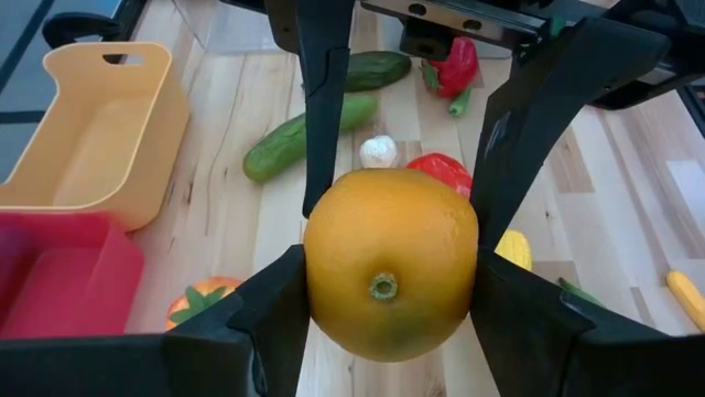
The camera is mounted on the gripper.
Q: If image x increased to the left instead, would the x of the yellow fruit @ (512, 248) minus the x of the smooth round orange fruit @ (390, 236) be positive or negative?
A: negative
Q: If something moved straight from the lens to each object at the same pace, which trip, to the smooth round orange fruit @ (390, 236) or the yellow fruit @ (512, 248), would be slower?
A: the yellow fruit
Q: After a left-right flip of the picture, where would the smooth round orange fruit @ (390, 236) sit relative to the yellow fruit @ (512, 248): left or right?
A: right
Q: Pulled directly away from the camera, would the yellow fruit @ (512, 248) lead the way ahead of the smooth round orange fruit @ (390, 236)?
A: yes
